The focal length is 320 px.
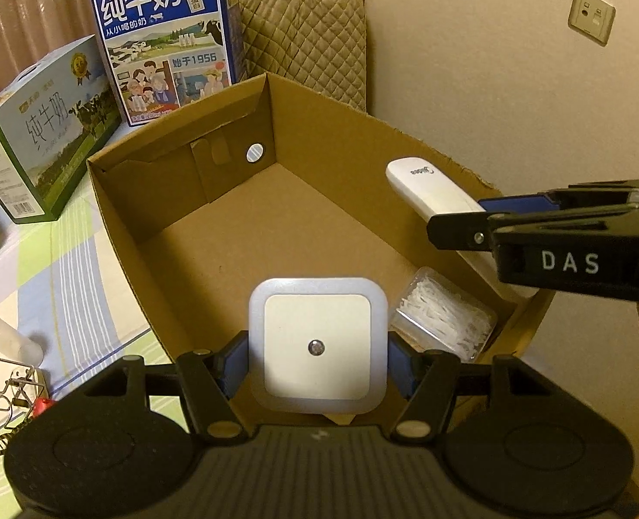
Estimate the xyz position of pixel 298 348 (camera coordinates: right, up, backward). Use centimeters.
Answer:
(-0.9, -3.9, -13.8)

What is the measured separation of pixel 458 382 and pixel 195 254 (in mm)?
300

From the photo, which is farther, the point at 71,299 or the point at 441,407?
the point at 71,299

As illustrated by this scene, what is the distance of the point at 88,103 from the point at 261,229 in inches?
16.18

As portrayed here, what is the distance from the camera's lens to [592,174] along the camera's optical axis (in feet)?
1.566

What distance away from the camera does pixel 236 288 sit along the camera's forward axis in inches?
11.95

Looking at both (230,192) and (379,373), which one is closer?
(379,373)

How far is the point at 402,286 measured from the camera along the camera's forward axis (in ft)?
1.000

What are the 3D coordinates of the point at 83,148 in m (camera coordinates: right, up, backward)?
(-0.395, 0.186, -0.412)

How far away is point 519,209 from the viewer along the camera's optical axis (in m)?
0.160

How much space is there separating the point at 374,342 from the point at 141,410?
0.324 feet

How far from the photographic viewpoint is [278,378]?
0.448ft

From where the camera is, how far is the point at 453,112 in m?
0.691

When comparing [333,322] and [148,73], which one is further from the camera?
[148,73]

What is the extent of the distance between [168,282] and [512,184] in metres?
0.745

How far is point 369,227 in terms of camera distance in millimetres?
344

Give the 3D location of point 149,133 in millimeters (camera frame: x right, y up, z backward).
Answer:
(-162, 120, -260)

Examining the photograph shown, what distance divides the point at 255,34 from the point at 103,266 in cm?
51.0

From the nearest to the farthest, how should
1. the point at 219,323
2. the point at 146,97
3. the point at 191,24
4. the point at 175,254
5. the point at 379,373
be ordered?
the point at 379,373 → the point at 219,323 → the point at 175,254 → the point at 191,24 → the point at 146,97

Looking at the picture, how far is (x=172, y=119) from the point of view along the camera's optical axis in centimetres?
26.9

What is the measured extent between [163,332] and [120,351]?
16.2 centimetres

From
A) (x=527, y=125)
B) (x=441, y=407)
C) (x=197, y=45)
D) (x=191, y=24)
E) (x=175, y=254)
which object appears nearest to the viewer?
(x=441, y=407)

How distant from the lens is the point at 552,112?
1.588 feet
